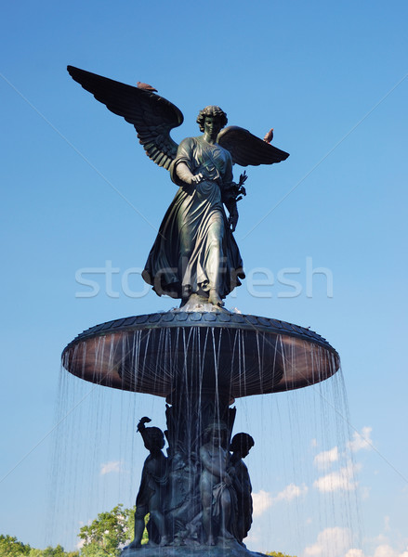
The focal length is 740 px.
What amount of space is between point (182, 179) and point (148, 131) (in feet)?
6.14

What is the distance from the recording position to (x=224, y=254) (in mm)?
15047

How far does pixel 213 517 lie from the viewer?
12.2 meters

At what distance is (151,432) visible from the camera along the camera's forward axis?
12992 millimetres

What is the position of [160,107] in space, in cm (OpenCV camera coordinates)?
(-92, -362, 1570)

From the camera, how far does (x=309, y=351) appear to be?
43.4 feet

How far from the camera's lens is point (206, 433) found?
1260cm

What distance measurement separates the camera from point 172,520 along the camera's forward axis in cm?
1252

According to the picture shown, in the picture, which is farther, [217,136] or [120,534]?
[120,534]

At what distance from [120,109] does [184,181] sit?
2.37 metres

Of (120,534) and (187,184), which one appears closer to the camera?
(187,184)

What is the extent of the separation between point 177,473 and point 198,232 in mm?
4735

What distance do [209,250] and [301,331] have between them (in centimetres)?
305

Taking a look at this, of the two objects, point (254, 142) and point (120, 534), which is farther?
point (120, 534)

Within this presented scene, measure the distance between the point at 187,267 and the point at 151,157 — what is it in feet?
9.46

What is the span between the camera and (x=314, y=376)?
14.7 meters

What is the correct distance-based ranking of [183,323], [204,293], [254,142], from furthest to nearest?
1. [254,142]
2. [204,293]
3. [183,323]

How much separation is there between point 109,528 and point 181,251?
3006 cm

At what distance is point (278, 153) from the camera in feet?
58.2

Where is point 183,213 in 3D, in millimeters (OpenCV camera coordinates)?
(-412, -1302, 14977)

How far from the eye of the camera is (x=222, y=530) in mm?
12062

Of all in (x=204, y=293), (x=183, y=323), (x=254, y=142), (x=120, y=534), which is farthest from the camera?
(x=120, y=534)

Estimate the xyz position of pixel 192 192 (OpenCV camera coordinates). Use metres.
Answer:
(-0.23, -1.74, 15.05)
